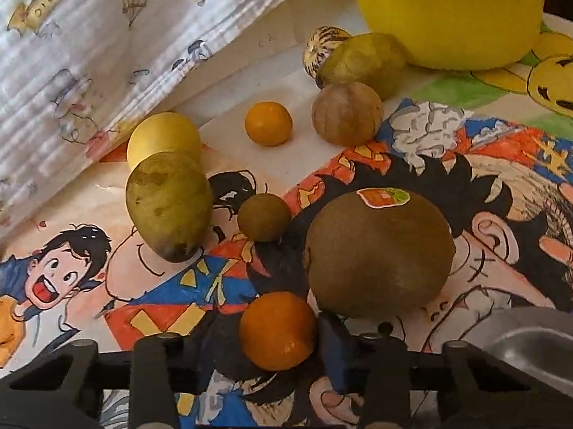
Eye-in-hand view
Exceeds 1.3 centimeters in width: the small orange fruit at (278,329)? Answer: yes
Which one's further back, the green mango at (168,204) or the yellow bowl at (449,17)? Answer: the yellow bowl
What width must the gripper clear to close on the brown round fruit at (346,112)? Answer: approximately 4.8 centimeters
